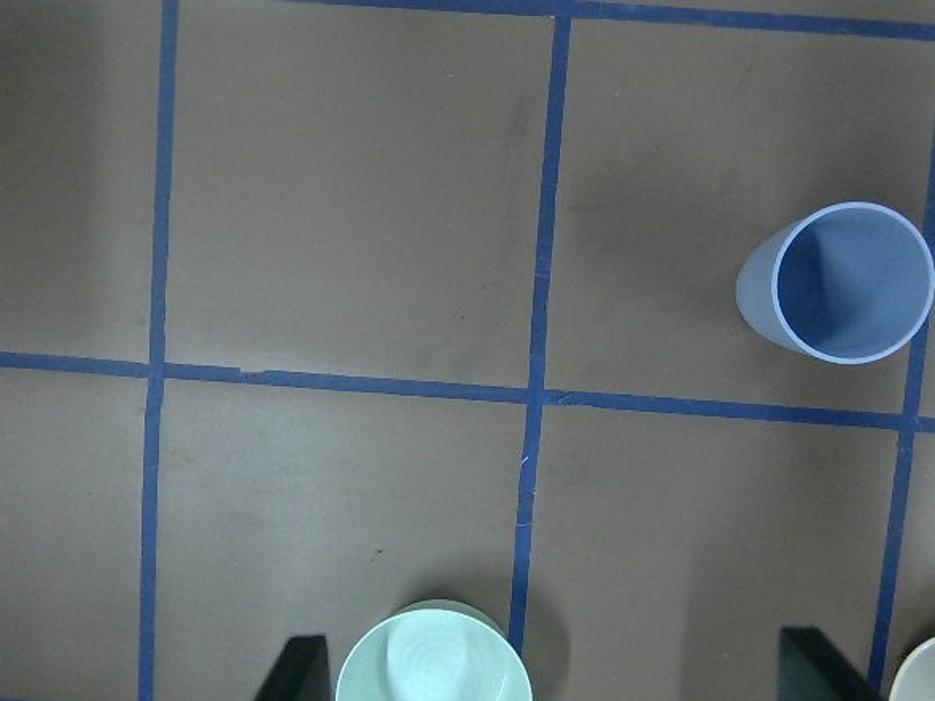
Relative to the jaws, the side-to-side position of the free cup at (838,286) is 19.2 cm right.
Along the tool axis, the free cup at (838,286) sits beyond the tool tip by 29.1 cm.
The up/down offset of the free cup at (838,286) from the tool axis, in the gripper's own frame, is 8.3 cm up.
